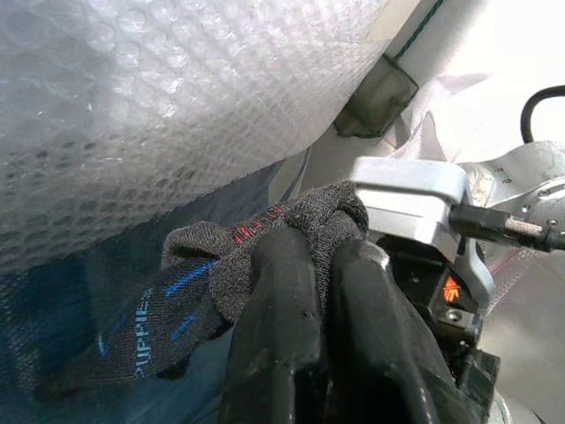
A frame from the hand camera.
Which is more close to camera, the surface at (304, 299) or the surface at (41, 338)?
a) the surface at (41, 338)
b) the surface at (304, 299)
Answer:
b)
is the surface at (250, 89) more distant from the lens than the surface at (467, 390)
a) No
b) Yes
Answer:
b)
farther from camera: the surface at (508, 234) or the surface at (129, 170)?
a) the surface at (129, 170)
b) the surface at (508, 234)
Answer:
a)
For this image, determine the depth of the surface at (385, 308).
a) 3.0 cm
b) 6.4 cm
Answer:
b)
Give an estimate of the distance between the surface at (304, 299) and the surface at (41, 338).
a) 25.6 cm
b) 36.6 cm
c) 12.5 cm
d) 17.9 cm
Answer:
d)
